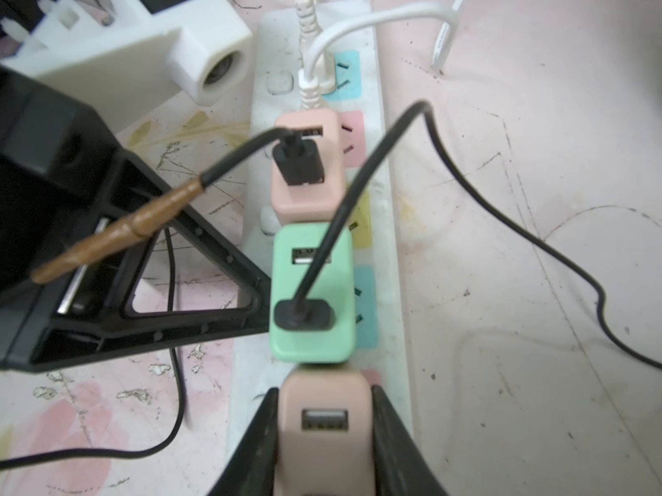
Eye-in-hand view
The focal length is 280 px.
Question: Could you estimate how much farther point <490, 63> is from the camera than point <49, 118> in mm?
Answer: 128

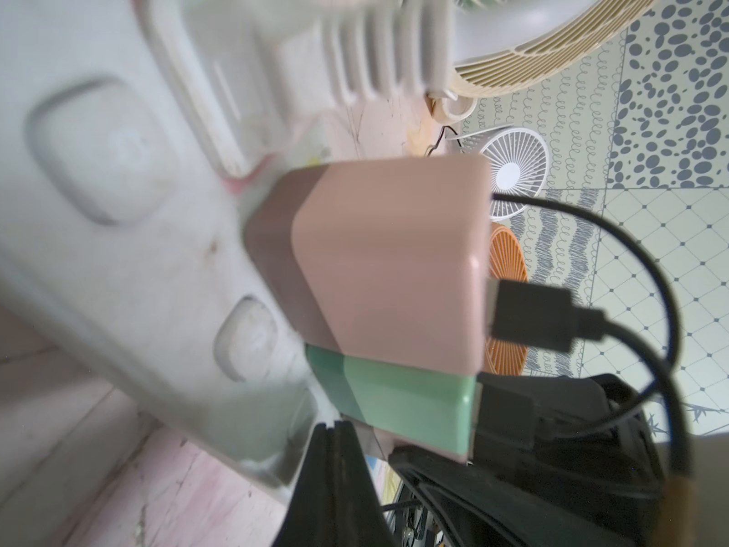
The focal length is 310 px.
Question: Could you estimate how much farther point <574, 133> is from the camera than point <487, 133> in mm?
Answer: 147

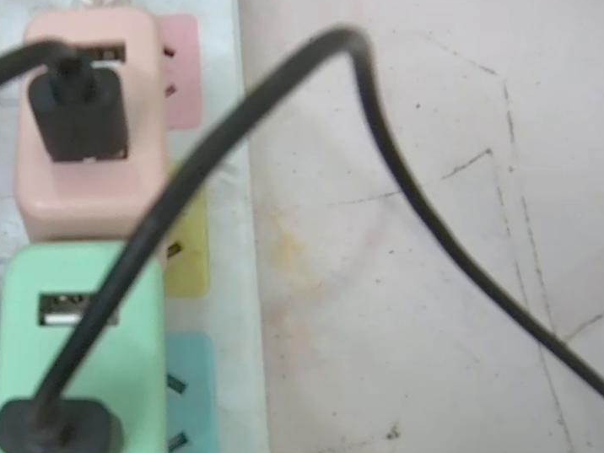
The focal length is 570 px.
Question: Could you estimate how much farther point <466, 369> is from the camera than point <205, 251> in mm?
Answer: 34

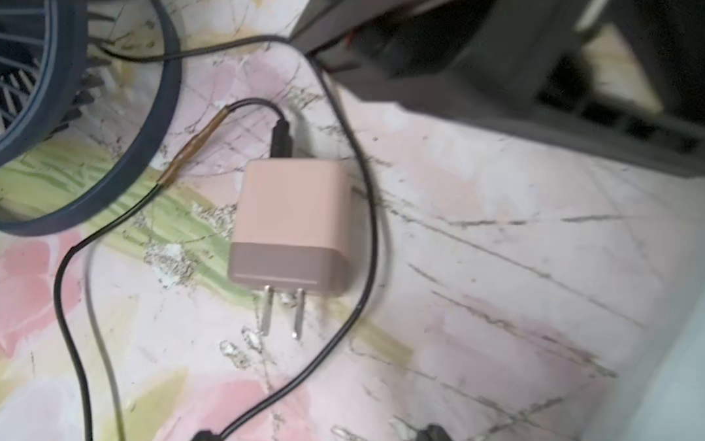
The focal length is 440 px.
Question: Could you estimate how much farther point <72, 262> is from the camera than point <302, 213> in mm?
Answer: 38

